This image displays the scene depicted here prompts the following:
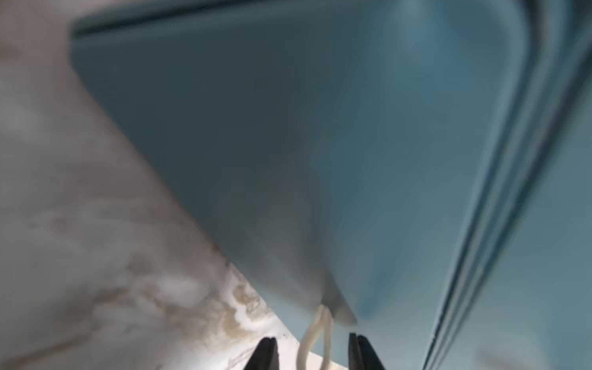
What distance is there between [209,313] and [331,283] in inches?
1.87

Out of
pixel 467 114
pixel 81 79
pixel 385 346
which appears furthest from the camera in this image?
pixel 385 346

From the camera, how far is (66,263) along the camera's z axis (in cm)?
6.0

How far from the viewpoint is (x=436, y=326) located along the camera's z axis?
0.260 ft

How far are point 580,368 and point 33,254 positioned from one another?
135 mm

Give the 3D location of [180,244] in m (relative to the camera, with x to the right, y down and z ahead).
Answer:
(-0.035, 0.017, 0.084)

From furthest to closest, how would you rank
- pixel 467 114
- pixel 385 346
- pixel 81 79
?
pixel 385 346, pixel 81 79, pixel 467 114

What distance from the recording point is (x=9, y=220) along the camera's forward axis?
0.052m

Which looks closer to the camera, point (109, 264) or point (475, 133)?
point (475, 133)

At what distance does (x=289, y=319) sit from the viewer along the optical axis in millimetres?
122

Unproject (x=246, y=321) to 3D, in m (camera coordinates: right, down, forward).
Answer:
(-0.022, 0.057, 0.118)

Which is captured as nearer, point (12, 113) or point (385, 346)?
point (12, 113)

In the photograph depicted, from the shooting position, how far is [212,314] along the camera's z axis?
0.328ft

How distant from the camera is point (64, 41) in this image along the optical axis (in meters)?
0.057

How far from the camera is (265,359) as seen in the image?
0.080m

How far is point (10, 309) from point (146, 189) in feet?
0.105

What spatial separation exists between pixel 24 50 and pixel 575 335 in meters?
0.129

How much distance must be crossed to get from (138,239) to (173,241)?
0.010 metres

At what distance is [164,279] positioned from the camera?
8.1cm

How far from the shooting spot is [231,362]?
114 millimetres

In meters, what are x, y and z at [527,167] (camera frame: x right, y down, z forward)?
(0.038, -0.003, 0.041)
